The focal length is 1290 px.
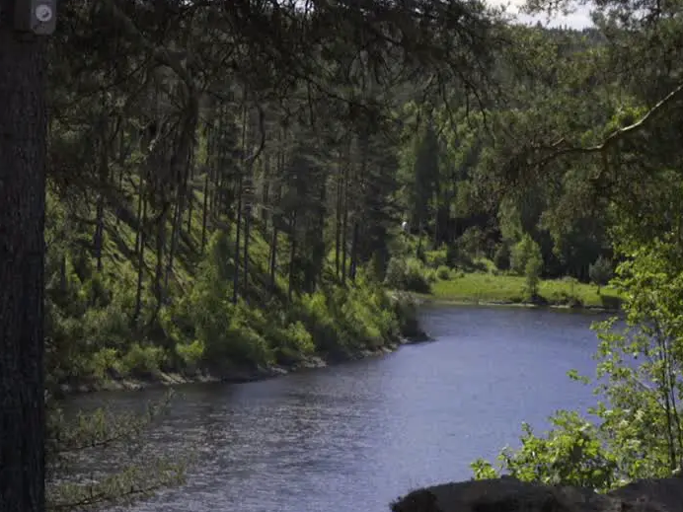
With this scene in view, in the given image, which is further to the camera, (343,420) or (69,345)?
(343,420)

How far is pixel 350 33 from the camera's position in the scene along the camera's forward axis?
705cm

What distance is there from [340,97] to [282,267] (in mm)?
48685

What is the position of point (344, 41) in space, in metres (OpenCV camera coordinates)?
(0.02, -1.19, 7.11)

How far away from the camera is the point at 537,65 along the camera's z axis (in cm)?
840

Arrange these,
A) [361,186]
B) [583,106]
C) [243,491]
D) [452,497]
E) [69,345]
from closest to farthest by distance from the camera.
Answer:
1. [452,497]
2. [69,345]
3. [583,106]
4. [243,491]
5. [361,186]

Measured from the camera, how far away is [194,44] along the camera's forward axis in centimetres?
713

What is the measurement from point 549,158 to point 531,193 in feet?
1.34

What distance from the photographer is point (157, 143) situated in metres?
5.71

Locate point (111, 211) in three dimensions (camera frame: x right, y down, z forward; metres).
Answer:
(-1.42, -0.27, 7.96)

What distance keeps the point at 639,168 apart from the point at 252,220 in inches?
1744

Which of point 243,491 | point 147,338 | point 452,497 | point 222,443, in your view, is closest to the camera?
point 452,497

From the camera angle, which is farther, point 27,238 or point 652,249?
point 652,249

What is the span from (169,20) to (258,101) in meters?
0.65

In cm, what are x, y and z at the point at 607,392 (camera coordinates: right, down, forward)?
(281, 144, 1360)

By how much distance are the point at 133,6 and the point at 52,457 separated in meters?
4.20

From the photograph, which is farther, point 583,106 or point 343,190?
point 343,190

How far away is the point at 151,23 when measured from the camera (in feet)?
23.0

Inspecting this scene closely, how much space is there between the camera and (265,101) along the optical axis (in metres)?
7.29

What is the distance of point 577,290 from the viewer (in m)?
67.9

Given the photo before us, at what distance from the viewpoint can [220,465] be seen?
25139 millimetres

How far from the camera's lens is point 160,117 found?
575 cm

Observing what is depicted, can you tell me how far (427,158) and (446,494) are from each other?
6828 cm
